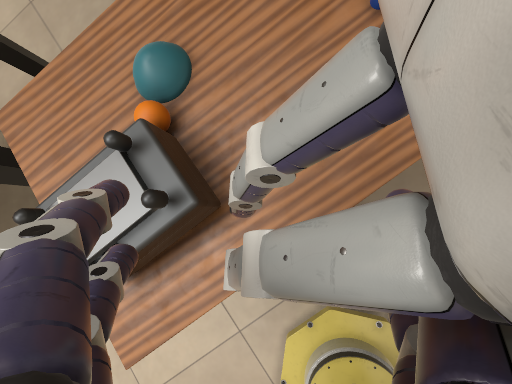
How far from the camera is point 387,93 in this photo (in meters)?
0.070

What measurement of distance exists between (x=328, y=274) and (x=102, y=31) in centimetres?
64.8

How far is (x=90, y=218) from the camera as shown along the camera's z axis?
0.416 feet

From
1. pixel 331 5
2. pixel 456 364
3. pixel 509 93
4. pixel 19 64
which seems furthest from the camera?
pixel 19 64

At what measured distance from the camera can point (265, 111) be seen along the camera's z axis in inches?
15.83

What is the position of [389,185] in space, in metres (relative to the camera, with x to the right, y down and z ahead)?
(0.588, -0.029, 1.018)

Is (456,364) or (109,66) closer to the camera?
(456,364)

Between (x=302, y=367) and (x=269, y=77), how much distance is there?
112.2 centimetres

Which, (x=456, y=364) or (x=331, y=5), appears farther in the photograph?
(x=331, y=5)

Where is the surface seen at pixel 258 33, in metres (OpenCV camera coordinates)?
(0.004, -0.285, 0.416)

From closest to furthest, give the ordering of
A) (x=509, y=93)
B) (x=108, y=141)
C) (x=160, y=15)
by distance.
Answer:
(x=509, y=93) → (x=108, y=141) → (x=160, y=15)

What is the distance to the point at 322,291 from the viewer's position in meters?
0.067

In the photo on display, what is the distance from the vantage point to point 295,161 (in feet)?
0.349

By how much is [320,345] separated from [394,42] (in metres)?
1.175

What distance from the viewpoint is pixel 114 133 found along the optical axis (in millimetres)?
291

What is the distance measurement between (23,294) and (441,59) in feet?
0.348

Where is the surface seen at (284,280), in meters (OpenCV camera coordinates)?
(0.010, 0.031, 0.080)

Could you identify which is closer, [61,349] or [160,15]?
[61,349]

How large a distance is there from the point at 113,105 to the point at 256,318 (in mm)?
1024

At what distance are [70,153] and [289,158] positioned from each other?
544 millimetres

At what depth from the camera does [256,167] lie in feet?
0.380

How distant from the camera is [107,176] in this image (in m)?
0.318

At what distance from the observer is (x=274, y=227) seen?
0.383 metres
